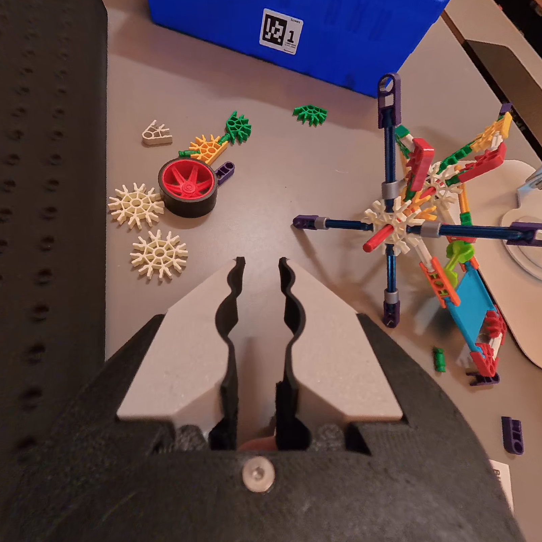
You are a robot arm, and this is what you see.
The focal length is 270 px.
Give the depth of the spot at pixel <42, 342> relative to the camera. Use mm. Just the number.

136

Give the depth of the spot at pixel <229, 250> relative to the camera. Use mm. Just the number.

208

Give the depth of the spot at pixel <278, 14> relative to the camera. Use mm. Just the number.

280

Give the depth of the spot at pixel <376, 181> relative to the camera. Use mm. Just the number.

281

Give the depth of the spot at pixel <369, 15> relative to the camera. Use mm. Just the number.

271

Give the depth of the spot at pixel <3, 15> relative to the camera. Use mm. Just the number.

228

